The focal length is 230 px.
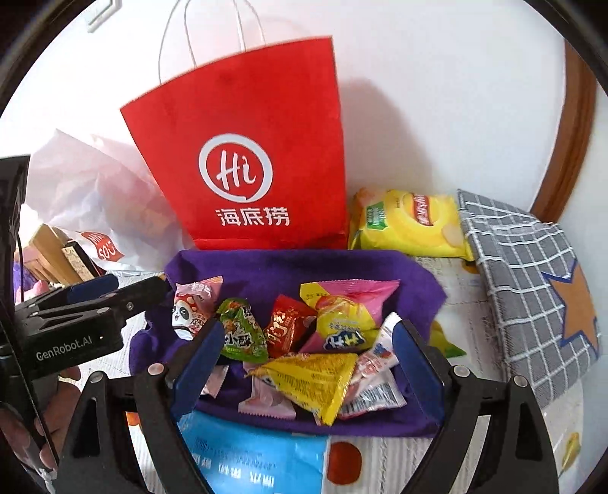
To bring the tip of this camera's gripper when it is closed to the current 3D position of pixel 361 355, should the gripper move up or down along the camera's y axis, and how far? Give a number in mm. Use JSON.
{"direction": "down", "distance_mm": 48}

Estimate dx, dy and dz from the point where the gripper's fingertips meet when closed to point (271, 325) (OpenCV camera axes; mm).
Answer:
(-42, 37, 119)

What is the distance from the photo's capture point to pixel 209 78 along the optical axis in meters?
0.142

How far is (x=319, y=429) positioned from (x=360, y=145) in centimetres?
36.0

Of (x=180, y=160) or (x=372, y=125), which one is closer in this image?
(x=180, y=160)

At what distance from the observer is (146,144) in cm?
19.2

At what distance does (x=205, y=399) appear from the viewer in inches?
8.15

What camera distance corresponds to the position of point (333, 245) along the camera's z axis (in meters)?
0.294

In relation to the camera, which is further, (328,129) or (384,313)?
(384,313)

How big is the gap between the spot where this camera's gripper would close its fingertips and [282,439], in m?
0.114

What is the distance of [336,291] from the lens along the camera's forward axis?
23.9 centimetres

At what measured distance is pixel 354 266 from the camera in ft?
0.958

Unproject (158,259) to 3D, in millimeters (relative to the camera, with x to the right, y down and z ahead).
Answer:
(-247, 2, 327)

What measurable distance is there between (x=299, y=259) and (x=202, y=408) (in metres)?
0.214

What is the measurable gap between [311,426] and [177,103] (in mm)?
322

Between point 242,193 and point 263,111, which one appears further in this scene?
point 242,193

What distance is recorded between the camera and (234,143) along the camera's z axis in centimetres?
19.7

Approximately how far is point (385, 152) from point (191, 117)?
275 millimetres

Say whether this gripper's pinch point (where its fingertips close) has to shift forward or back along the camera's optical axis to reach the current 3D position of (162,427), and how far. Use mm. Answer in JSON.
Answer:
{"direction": "back", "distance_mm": 87}

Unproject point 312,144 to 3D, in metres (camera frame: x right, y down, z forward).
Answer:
(0.003, -0.101, 0.190)

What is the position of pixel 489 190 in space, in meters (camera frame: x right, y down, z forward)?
(0.346, -0.131, 0.336)

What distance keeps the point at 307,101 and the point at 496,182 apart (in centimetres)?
39.4

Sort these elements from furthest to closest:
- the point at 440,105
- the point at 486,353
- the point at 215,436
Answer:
1. the point at 440,105
2. the point at 486,353
3. the point at 215,436

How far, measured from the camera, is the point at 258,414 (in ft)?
0.597

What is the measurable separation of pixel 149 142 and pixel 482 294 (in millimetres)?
456

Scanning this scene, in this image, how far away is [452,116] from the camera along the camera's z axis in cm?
25.4

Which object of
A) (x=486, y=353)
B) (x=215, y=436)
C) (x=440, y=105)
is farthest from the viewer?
(x=440, y=105)
